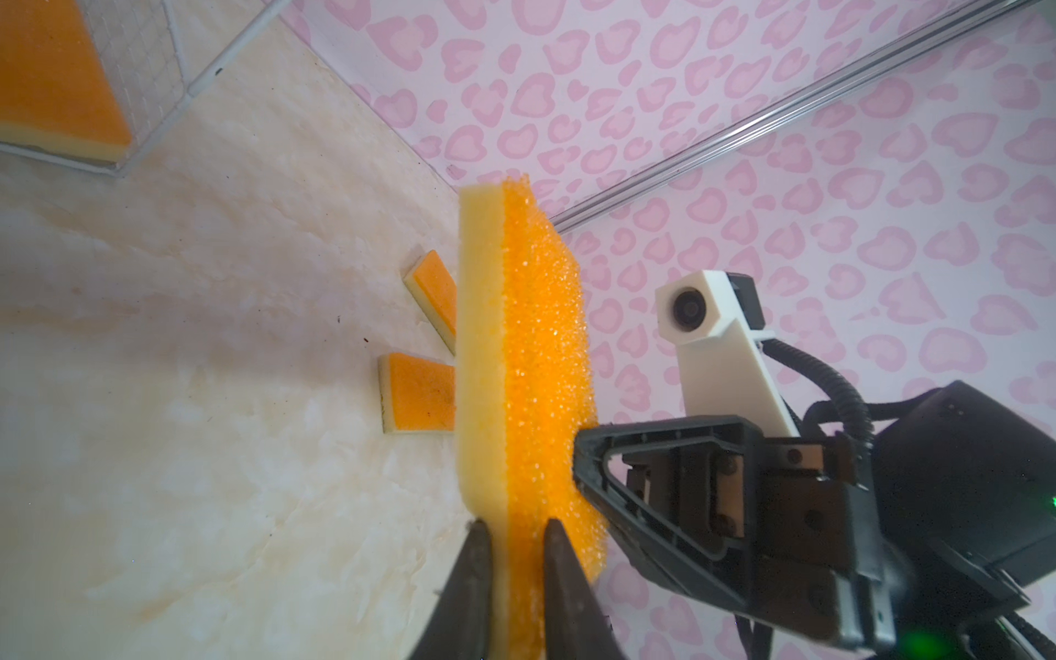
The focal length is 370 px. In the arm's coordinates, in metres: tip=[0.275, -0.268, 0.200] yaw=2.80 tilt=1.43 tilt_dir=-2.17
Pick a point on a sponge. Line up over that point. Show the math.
Sponge: at (416, 381)
Going straight down, the gripper lands at: (108, 627)
Error right in the image ≈ 0.114 m
Error up in the image ≈ 0.196 m
Image right, in the arm's axes = (cos(yaw), sin(yaw)) = (cos(2.80), sin(2.80)) = (-0.942, 0.335)
Image up, in the arm's axes = (-sin(yaw), cos(yaw)) = (-0.335, -0.942)
Move = error right × image right + error up × image up = 0.114 × (-0.942, 0.335) + 0.196 × (-0.335, -0.942) = (-0.173, -0.146) m
Goal = tip + move = (0.275, -0.268) + (-0.173, -0.146) = (0.102, -0.414) m
Distance to move = √((-0.173)² + (-0.146)²) = 0.226 m
Lined up before moving (within 0.02 m)? 0.226 ≥ 0.02, so no
